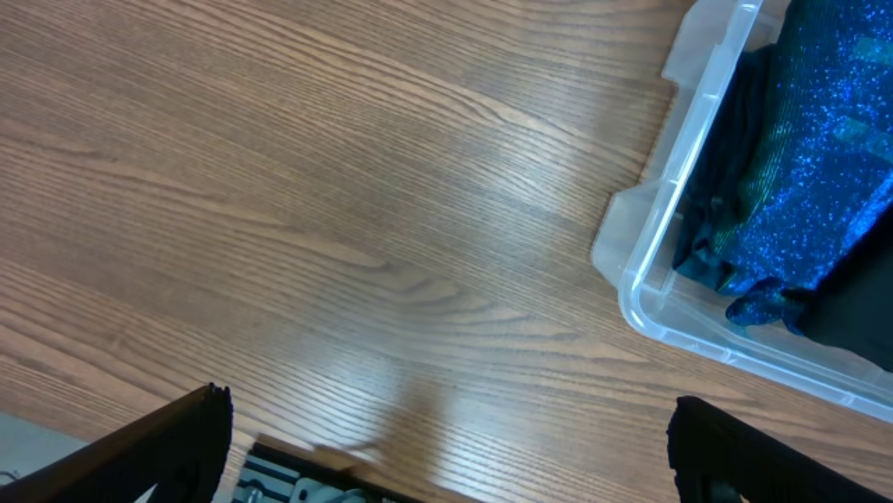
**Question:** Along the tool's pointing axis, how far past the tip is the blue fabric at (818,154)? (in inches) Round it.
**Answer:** 8 inches.

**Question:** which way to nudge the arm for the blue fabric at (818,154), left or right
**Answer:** Right, no doubt.

